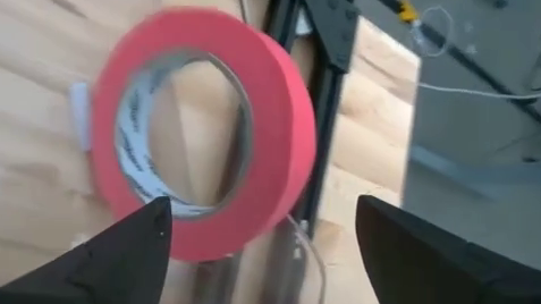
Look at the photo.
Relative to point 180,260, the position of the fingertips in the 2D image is higher.
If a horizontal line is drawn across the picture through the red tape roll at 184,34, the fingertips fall below it.
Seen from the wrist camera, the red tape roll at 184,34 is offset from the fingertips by 33mm left.
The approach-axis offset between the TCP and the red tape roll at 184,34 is 78mm.
